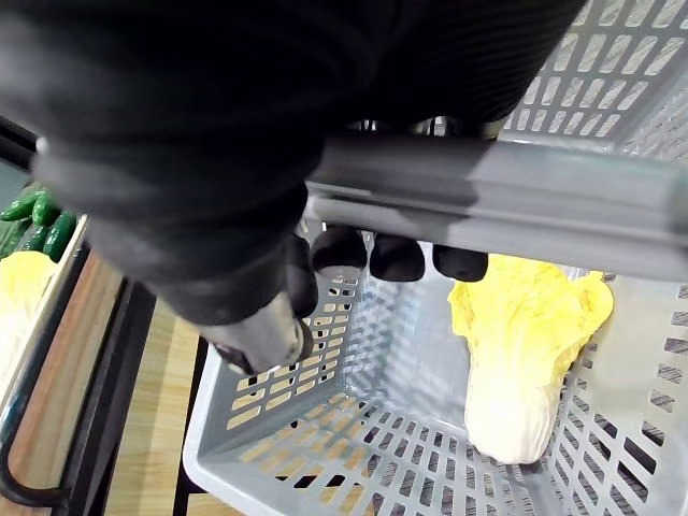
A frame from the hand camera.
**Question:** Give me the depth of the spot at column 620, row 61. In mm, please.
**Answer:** 196

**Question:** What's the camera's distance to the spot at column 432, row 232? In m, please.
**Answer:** 0.095

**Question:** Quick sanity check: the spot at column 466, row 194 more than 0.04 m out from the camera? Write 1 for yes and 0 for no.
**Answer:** 1

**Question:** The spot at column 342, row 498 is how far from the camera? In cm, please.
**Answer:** 20.0

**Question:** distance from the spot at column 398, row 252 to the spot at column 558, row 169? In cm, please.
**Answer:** 5.1

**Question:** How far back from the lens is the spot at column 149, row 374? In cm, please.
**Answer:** 38.3

